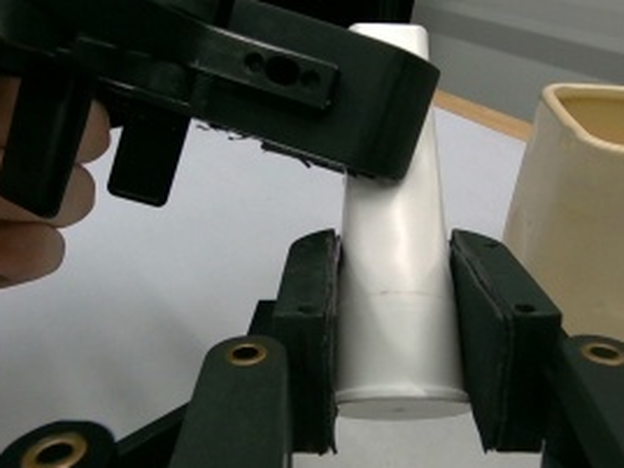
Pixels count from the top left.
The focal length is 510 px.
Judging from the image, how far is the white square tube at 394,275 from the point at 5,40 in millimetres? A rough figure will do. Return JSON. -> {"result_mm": 70}
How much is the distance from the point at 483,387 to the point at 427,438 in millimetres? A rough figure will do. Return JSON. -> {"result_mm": 147}
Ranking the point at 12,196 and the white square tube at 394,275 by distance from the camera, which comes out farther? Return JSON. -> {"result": "point at 12,196"}
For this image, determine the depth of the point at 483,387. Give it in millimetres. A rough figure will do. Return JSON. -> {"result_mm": 70}
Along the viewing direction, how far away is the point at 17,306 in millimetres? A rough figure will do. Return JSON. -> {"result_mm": 272}
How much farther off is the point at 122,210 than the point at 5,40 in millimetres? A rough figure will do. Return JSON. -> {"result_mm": 271}
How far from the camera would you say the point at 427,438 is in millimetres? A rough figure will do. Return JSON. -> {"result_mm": 202}
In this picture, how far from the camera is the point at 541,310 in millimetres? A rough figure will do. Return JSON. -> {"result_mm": 64}
